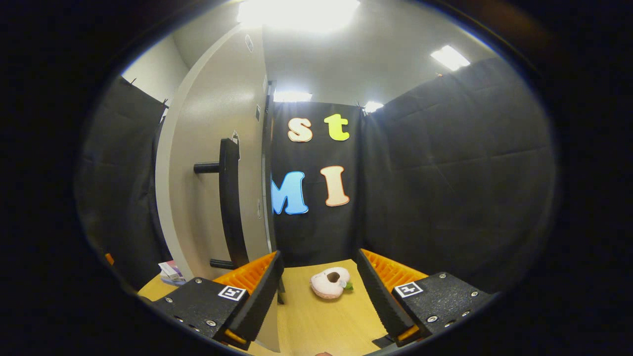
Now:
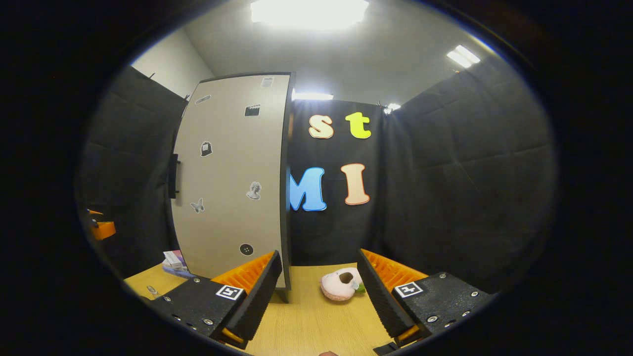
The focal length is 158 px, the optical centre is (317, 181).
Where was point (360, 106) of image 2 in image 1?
[338, 107]
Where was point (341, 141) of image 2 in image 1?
[320, 144]
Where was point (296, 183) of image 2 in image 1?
[278, 187]
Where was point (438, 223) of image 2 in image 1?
[417, 222]
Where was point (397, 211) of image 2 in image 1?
[376, 211]
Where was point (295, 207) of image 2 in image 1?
[278, 211]
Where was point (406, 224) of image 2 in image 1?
[386, 222]
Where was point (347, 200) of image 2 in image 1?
[327, 202]
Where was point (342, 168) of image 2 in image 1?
[321, 171]
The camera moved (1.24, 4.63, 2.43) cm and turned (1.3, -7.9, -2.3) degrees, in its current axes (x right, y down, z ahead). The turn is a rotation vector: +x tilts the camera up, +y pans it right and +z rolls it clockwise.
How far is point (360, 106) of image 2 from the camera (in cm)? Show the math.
Same point in image 1: (338, 107)
Lens distortion: too large to triangulate
Depth by eye: about 116.7 cm
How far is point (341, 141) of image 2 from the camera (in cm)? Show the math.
Same point in image 1: (320, 144)
Lens distortion: too large to triangulate
Depth by eye: about 105.8 cm
